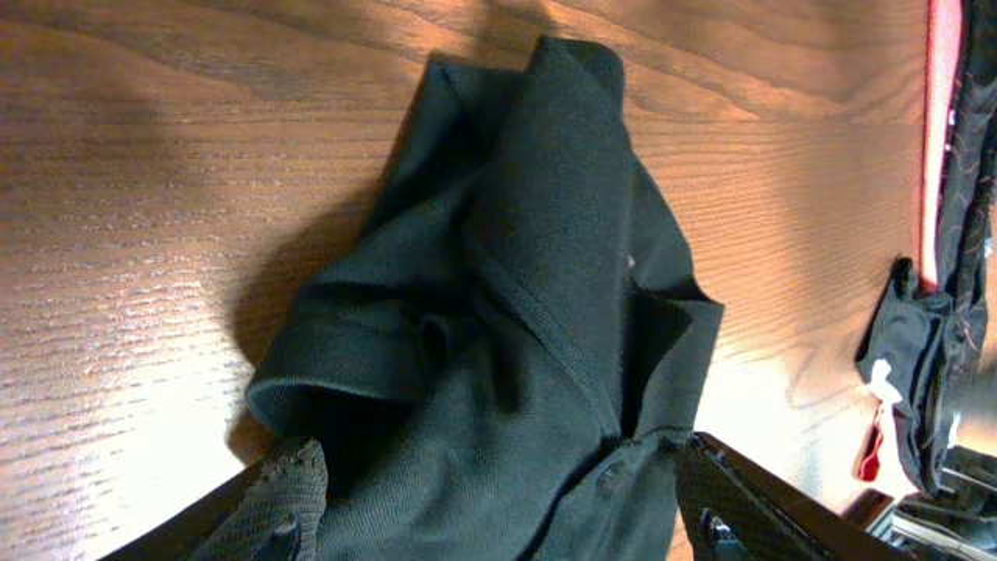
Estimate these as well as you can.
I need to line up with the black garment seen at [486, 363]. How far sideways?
Left 0.4 cm
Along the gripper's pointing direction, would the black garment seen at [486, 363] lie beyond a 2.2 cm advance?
Yes
